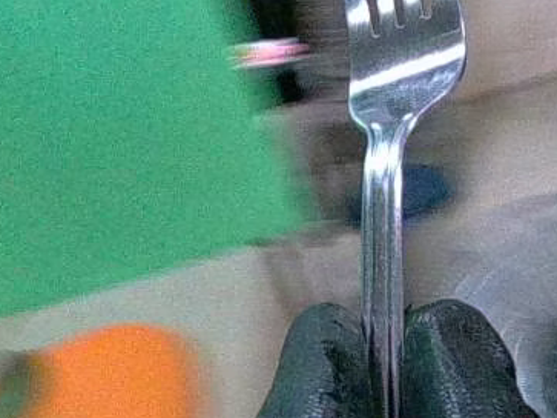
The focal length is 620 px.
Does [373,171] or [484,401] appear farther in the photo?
[373,171]

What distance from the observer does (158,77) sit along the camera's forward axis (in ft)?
1.396

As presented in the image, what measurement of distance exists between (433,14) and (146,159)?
0.352 m

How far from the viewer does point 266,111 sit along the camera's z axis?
42.9 centimetres

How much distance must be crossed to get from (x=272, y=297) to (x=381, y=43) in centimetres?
30.1

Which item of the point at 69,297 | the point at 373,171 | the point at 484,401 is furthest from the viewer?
the point at 69,297

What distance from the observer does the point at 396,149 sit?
10.8 cm

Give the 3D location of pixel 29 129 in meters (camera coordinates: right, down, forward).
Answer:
(-0.171, -0.054, 0.452)

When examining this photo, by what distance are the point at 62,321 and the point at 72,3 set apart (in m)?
0.227

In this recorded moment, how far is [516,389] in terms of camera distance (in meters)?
0.070

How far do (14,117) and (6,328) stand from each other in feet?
0.550

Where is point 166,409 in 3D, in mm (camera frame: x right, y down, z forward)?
(-58, 104, 321)

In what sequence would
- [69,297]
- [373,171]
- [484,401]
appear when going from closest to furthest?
1. [484,401]
2. [373,171]
3. [69,297]

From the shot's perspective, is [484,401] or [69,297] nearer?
[484,401]

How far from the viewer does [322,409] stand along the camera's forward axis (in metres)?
0.067

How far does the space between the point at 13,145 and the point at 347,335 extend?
426 mm

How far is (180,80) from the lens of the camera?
425 mm

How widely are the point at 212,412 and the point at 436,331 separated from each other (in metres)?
0.251

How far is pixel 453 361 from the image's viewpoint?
73 mm

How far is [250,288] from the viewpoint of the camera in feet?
1.411

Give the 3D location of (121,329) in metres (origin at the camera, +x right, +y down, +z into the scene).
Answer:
(-0.100, 0.078, 0.405)

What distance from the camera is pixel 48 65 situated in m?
0.430
